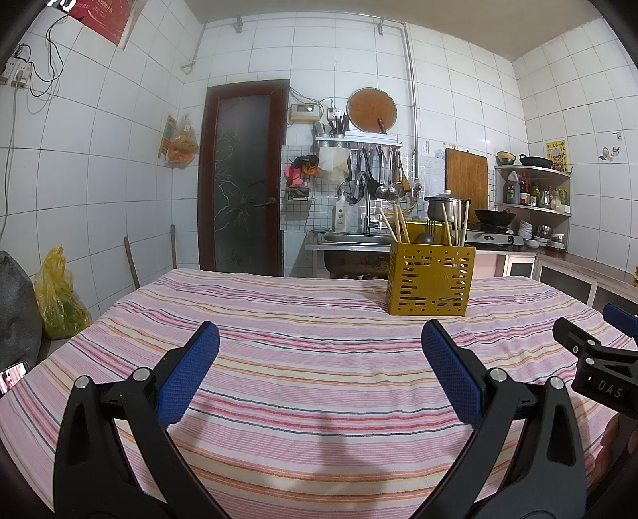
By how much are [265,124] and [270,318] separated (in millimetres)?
1583

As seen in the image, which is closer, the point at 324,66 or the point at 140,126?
the point at 140,126

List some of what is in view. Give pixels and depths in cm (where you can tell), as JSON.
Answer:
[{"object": "table", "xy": [303, 319], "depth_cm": 37.8}, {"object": "steel sink", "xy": [351, 238]}]

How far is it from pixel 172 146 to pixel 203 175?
0.331 meters

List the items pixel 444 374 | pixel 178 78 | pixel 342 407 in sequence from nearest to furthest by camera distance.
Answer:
pixel 444 374 < pixel 342 407 < pixel 178 78

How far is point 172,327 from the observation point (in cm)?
30.4

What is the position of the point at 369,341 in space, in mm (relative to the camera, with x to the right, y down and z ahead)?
(69, 120, 319)

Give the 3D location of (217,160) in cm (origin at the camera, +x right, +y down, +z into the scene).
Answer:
(-74.2, -68.1, 159.6)

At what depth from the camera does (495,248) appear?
3.919ft

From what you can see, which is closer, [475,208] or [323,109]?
[323,109]

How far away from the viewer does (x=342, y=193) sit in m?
1.591

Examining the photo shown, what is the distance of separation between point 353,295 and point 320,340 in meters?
0.183

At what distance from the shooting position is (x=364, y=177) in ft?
4.844

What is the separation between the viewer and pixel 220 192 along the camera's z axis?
5.399ft

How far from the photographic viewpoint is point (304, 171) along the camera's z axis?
154.9 centimetres

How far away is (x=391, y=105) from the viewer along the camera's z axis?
4.938 feet

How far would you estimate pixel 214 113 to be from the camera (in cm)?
150.9

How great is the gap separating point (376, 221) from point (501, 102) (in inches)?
71.14
